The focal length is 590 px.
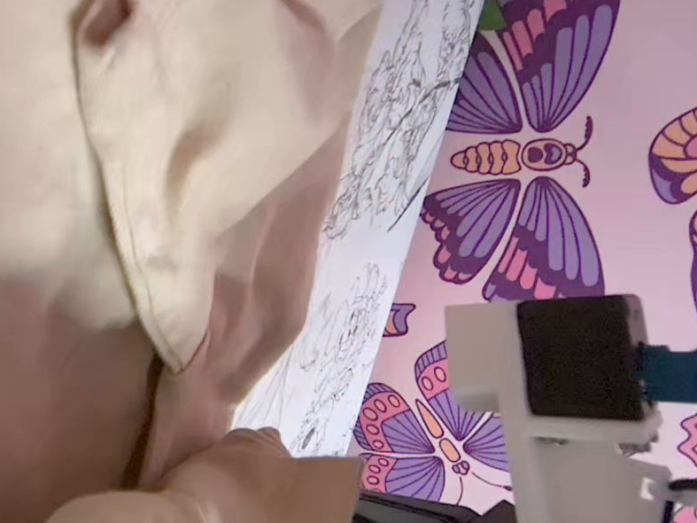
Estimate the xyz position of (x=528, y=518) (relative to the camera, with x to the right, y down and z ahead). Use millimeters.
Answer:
(42, 62, 184)

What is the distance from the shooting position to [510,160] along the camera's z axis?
0.588m

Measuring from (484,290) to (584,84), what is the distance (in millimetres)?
178

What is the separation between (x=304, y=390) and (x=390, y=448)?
34.1cm

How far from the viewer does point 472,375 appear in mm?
185

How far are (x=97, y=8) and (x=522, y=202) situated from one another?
0.532 m

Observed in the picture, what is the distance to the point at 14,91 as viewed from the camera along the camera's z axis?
8.5 cm

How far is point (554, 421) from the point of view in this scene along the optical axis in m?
0.185

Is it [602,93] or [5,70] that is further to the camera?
[602,93]

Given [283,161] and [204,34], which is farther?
[283,161]

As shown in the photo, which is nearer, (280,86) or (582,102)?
(280,86)

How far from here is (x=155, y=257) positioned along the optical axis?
0.442ft

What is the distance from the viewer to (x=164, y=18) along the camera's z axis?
0.350 ft

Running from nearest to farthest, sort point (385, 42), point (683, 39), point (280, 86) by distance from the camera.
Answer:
point (280, 86)
point (385, 42)
point (683, 39)

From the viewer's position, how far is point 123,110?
107mm

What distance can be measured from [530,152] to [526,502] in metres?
0.434

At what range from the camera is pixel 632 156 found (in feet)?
1.839

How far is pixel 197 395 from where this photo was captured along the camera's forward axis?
0.172m

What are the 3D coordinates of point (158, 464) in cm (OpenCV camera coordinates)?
(-5.1, 5.3, 15.9)

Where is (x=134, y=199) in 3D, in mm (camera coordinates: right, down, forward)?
(-45, -12, 121)

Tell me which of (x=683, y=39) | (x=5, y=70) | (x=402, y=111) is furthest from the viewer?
(x=683, y=39)

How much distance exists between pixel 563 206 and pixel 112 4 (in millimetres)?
530
